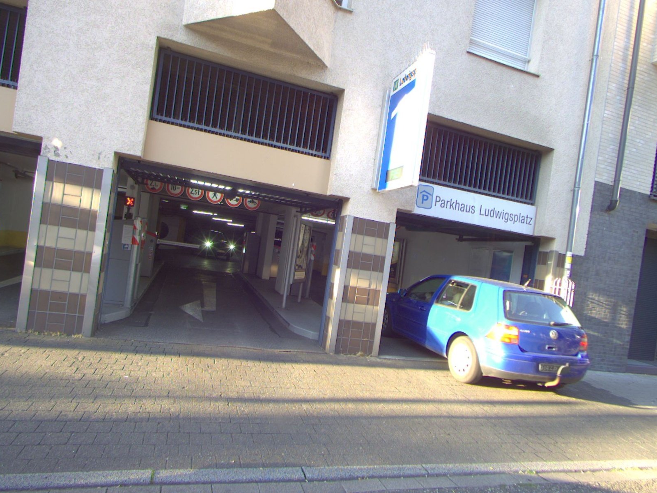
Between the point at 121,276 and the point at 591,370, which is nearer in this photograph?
the point at 591,370

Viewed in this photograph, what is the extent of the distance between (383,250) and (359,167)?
49.3 inches

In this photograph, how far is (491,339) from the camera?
529 centimetres

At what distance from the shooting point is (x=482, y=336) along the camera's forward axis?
5386 millimetres

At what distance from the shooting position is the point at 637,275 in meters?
8.04

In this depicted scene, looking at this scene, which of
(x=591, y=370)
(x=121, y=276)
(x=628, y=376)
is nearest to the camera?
(x=591, y=370)

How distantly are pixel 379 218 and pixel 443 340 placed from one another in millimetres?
2014

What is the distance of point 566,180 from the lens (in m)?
7.39

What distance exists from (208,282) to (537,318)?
909 centimetres

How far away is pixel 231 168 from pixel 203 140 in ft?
1.68

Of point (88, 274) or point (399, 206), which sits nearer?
point (88, 274)

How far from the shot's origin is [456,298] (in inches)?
257

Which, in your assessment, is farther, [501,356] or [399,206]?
[399,206]

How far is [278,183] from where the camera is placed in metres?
5.84

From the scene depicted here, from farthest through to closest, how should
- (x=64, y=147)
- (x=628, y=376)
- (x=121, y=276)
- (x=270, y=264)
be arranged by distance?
(x=270, y=264), (x=628, y=376), (x=121, y=276), (x=64, y=147)

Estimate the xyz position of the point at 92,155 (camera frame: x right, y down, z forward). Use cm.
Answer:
(-291, -108, 493)

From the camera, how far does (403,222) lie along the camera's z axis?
26.3ft

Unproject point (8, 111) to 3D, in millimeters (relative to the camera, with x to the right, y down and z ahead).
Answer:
(-3826, -1544, 4747)

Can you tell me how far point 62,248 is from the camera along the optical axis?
15.8ft

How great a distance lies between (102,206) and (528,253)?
734cm

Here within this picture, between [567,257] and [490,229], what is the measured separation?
4.58 feet

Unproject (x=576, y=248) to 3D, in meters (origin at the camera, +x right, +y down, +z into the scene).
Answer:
(4.50, 0.04, 7.55)

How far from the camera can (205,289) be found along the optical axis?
10371mm
